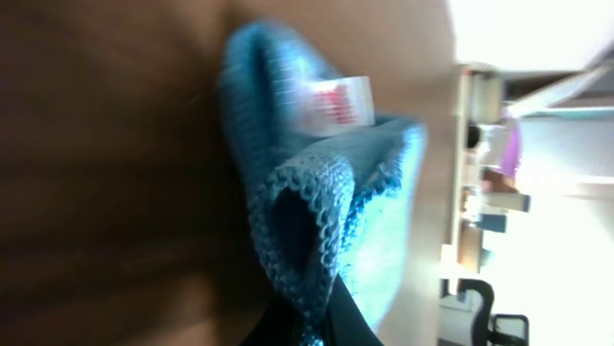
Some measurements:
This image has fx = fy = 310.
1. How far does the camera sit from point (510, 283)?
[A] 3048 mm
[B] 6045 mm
[A]
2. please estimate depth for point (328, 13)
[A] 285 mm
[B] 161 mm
[B]
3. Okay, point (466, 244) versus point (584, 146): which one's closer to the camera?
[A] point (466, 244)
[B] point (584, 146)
[A]
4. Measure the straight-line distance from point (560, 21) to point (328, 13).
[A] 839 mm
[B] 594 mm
[A]
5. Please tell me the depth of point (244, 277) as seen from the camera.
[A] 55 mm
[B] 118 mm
[B]
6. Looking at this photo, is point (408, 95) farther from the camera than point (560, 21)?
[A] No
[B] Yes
[A]
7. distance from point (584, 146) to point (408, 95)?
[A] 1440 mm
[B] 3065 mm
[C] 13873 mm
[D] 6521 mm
[B]
